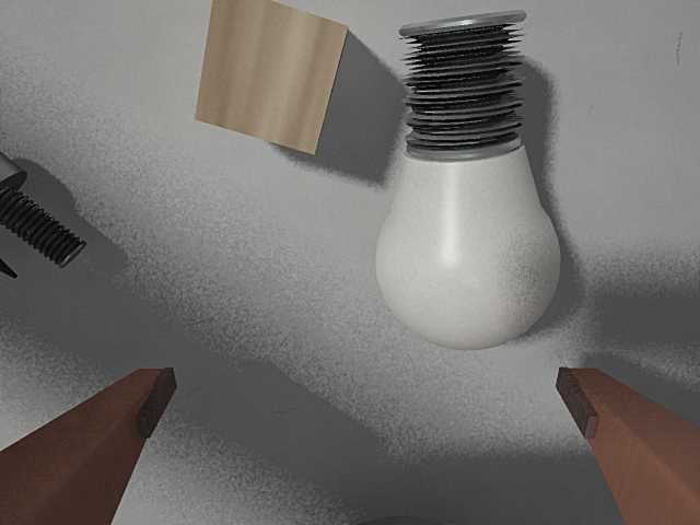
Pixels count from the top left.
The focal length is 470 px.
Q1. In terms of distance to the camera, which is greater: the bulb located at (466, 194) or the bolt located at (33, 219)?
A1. The bolt

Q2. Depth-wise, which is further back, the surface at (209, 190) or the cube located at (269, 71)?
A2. The surface at (209, 190)

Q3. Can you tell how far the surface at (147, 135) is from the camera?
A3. 126 mm

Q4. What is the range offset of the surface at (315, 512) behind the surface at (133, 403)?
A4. 83 mm

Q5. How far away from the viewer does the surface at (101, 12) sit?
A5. 114 mm

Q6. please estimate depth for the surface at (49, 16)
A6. 114 mm

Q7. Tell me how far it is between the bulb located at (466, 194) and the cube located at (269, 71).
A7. 47 mm

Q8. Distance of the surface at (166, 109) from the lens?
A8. 123 mm

